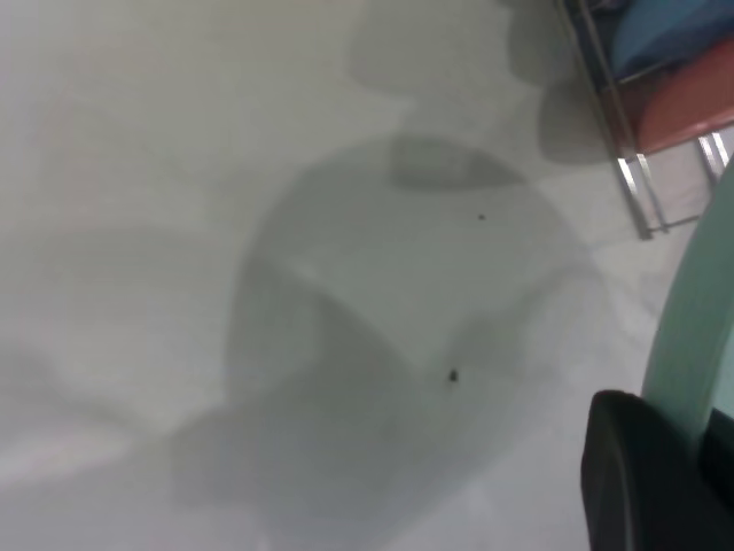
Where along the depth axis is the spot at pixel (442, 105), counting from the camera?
About 272 millimeters.

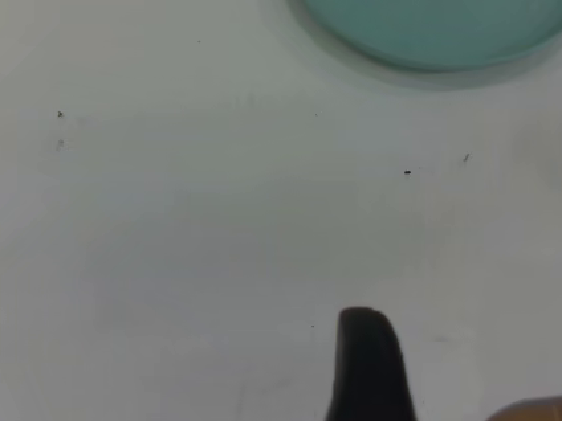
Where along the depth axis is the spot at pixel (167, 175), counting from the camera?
About 470 millimeters.

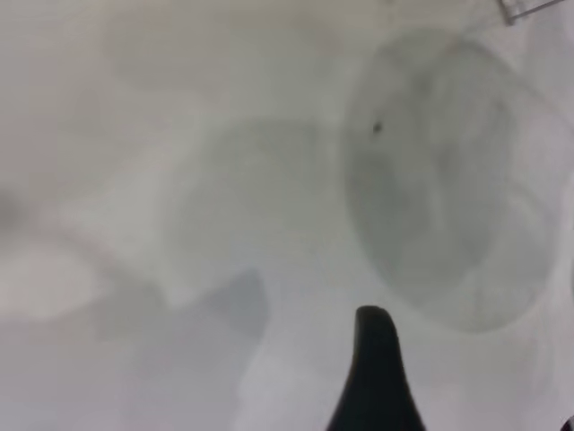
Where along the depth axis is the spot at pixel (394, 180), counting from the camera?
About 261 millimeters.

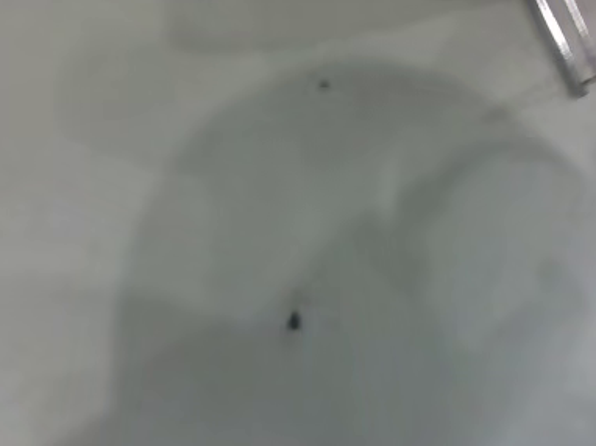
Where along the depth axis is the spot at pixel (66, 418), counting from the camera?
About 197 millimeters.

